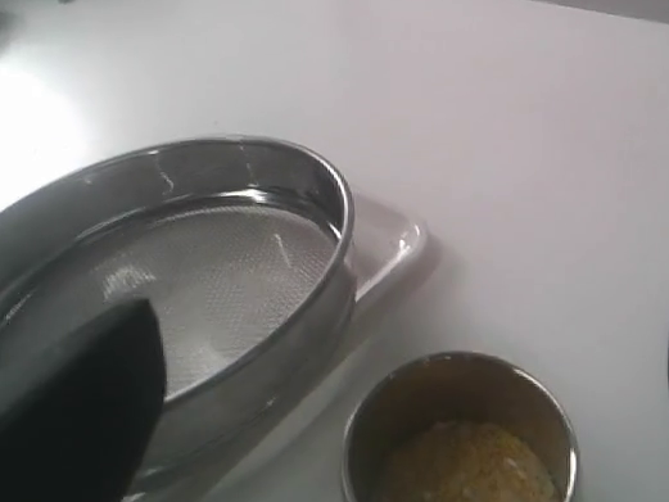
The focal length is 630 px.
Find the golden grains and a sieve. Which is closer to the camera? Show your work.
Golden grains: at (469, 465), depth ≈ 21.9 cm
Sieve: at (322, 279), depth ≈ 27.0 cm
Depths: 21.9 < 27.0
Closer to the camera: golden grains
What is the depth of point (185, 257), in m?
0.377
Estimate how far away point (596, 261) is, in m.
0.354
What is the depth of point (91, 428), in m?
0.079
